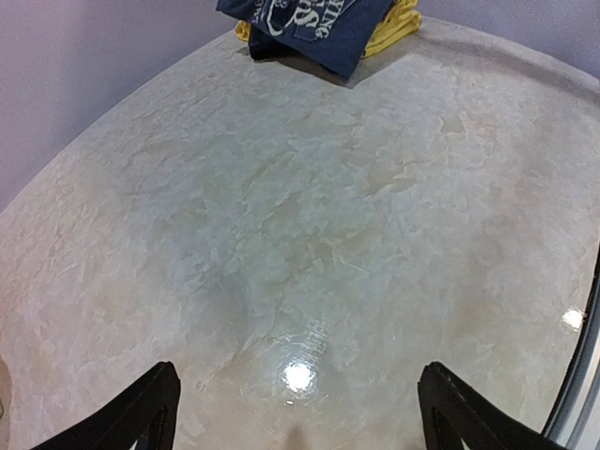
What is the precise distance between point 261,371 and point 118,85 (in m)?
0.55

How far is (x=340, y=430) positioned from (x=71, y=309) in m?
0.27

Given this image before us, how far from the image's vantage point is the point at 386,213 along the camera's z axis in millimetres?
264

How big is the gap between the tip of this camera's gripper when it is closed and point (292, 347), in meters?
0.12

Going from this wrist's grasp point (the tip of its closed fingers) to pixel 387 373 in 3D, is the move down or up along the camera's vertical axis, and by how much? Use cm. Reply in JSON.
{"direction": "down", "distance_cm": 4.9}

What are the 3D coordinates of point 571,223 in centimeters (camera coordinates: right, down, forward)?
(25.4, 0.3, 22.1)

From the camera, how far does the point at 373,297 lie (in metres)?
0.22

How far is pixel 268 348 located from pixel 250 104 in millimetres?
305

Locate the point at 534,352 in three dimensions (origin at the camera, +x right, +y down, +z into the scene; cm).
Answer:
(17.0, 9.6, 17.2)

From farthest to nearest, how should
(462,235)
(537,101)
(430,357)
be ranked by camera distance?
(537,101) → (462,235) → (430,357)

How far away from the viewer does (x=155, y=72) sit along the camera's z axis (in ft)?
1.77

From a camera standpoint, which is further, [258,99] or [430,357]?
[258,99]

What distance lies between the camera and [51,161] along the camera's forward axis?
43.2 centimetres

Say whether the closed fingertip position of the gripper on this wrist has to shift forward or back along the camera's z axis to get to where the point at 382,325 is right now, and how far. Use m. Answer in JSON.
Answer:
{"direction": "forward", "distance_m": 0.118}

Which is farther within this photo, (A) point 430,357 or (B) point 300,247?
(B) point 300,247

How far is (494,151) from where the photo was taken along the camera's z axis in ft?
0.93

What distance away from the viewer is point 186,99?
439mm

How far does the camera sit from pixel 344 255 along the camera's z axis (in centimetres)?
24.8

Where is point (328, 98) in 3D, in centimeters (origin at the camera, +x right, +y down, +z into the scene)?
(3.8, -14.9, 37.4)

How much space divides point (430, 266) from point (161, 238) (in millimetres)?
241

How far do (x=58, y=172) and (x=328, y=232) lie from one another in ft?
1.43

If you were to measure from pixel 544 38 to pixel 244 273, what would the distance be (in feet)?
2.12

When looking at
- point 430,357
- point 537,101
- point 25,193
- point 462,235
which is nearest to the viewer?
point 430,357

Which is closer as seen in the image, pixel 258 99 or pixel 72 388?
pixel 72 388

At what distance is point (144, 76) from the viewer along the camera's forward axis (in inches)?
20.83

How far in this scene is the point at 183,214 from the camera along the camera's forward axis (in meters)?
0.30

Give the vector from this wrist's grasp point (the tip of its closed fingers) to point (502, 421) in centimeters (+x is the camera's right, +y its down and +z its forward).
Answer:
(4.8, -0.5, -3.8)
